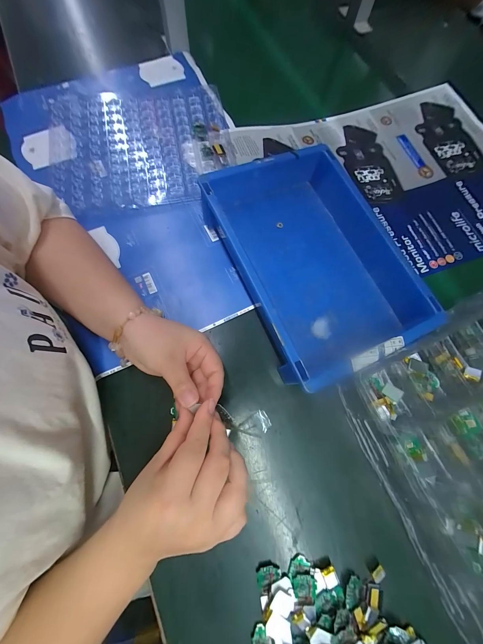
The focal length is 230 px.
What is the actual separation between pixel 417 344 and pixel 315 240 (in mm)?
199

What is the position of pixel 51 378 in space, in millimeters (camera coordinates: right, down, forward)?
(-160, 47, 197)

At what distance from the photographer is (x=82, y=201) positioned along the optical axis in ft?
1.19

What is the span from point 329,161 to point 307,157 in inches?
1.31

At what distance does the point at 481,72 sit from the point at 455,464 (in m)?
1.33

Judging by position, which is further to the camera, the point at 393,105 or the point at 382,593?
the point at 393,105

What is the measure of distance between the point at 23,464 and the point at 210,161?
0.44 meters

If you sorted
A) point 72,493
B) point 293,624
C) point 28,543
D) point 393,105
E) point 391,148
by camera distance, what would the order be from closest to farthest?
1. point 28,543
2. point 72,493
3. point 293,624
4. point 391,148
5. point 393,105

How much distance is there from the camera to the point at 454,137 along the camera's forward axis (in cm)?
47.5

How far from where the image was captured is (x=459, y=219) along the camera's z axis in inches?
16.56

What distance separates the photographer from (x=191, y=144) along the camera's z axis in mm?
399

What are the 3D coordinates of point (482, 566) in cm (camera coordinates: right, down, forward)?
(22.8, 23.2, 22.2)

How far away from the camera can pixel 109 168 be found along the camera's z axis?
0.38 m

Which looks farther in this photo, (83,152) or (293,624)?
(83,152)

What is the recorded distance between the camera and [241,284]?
1.105ft

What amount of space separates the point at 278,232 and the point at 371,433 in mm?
296

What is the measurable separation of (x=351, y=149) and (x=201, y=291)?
42.8 cm

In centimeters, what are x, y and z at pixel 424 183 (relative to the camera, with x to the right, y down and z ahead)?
(35.3, -26.7, 45.1)

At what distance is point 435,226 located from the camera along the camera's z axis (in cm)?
41.9

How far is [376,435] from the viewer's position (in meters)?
0.26

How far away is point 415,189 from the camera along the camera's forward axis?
445 millimetres

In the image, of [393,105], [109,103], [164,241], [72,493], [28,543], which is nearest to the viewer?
[28,543]

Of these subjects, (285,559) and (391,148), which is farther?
(391,148)
